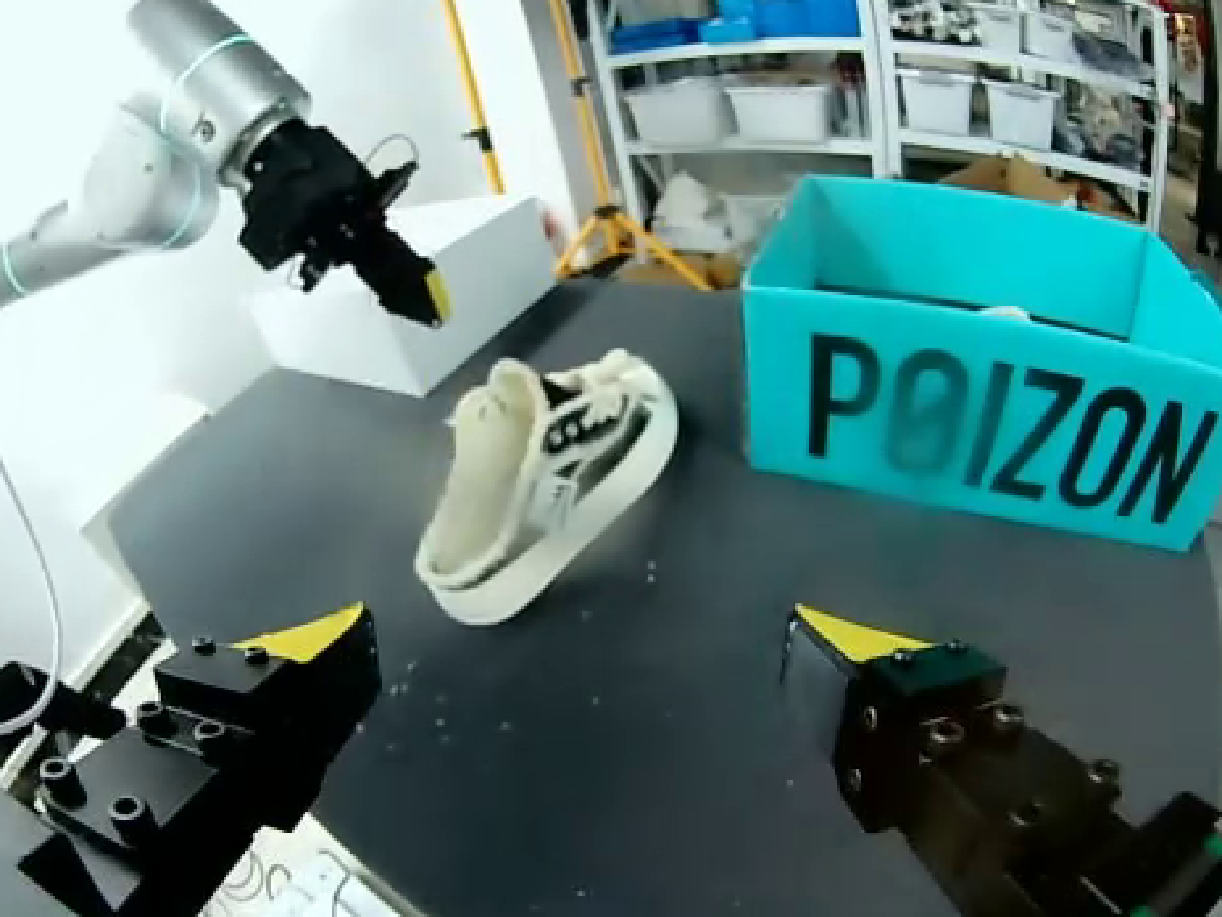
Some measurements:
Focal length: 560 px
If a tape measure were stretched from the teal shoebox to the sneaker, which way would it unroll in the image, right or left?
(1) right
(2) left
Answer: 2
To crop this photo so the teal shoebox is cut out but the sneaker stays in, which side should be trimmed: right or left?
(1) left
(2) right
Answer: 2
